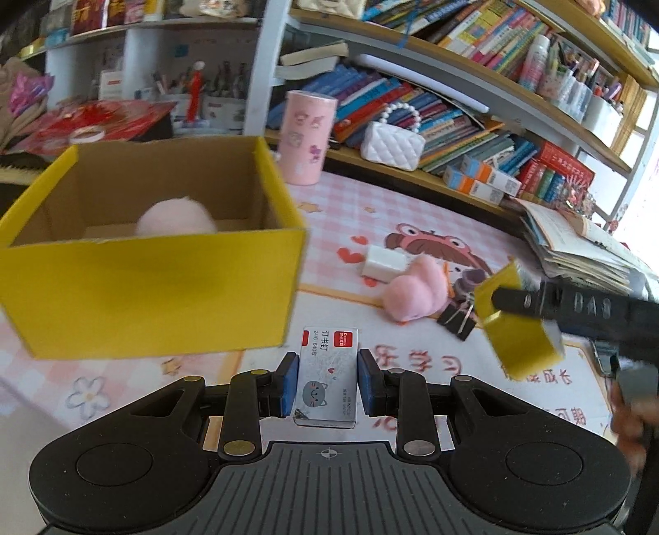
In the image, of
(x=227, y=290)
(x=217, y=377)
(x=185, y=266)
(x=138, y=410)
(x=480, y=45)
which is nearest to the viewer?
(x=138, y=410)

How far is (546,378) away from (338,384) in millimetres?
325

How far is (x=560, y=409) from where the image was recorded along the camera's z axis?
26.7 centimetres

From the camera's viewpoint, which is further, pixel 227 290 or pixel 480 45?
pixel 480 45

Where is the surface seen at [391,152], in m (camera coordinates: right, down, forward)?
(0.124, -0.273, 0.585)

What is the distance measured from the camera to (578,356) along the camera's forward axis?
35.1cm

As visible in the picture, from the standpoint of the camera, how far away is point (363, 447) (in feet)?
0.199

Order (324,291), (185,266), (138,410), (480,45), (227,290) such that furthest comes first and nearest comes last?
(480,45) > (324,291) > (227,290) > (185,266) > (138,410)

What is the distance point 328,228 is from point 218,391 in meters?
0.357

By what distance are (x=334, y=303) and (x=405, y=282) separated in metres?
0.076

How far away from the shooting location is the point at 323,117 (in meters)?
0.449

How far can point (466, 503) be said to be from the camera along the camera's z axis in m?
0.042

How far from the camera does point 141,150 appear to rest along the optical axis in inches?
10.88

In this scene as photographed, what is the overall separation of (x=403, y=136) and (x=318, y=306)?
447 mm

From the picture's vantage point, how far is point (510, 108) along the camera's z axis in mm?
609

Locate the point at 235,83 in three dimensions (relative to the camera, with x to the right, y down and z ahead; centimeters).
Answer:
(-25.3, -53.1, 65.8)

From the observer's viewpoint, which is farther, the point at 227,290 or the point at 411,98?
the point at 411,98

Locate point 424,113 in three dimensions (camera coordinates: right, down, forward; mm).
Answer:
(204, -374, 578)

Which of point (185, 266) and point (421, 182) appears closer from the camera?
point (185, 266)

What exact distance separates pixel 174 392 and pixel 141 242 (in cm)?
10.2

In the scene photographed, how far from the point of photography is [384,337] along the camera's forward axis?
0.976ft

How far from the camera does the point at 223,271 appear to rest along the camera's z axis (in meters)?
0.183

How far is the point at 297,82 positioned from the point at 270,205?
1.614ft
